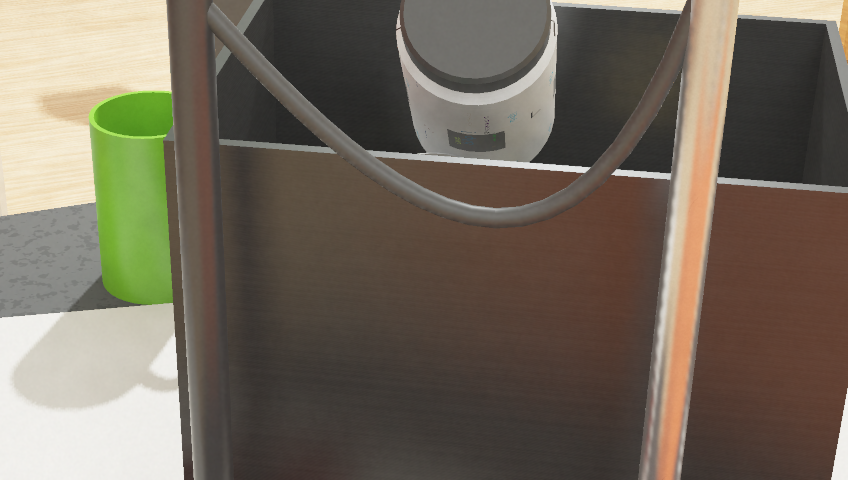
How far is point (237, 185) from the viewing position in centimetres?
68.9

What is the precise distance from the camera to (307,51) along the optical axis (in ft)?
2.845

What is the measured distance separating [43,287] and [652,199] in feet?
1.566

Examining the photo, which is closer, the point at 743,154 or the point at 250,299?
the point at 250,299

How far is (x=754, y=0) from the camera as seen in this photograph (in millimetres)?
3890

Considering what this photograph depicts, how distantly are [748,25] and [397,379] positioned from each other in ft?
0.885

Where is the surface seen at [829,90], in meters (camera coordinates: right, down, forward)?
(0.200, -0.074, 0.790)

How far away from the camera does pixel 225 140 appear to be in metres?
0.685

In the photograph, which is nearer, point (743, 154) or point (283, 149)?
point (283, 149)

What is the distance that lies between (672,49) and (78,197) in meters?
2.431

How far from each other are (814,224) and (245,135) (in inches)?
11.77

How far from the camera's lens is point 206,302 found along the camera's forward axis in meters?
0.666

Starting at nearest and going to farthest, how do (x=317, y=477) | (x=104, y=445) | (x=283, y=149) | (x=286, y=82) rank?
(x=286, y=82) < (x=283, y=149) < (x=317, y=477) < (x=104, y=445)

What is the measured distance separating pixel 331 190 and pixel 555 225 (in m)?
0.096

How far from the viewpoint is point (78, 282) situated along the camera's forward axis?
1.012 metres

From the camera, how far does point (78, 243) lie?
41.56 inches

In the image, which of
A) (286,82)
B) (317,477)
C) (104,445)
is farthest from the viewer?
(104,445)

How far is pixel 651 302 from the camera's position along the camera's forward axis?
69.0cm

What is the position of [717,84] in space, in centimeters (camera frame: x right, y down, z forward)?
(10.7, -5.6, 58.3)

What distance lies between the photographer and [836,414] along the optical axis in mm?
705

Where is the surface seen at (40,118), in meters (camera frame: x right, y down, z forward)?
(-0.765, -0.242, 3.202)

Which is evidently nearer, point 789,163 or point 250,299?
point 250,299

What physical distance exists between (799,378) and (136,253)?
1.438 feet
